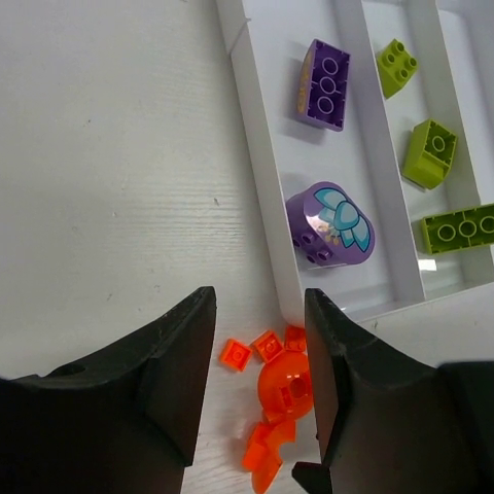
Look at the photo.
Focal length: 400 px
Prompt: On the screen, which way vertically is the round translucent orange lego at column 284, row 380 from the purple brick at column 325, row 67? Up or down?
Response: Down.

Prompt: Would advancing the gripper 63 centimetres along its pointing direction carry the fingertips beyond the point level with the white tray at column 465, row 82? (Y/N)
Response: Y.

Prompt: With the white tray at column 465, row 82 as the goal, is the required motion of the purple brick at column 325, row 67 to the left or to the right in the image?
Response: Right.

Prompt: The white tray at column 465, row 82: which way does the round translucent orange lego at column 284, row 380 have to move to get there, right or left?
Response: Right.

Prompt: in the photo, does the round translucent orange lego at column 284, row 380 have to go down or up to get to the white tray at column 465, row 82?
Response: Up.

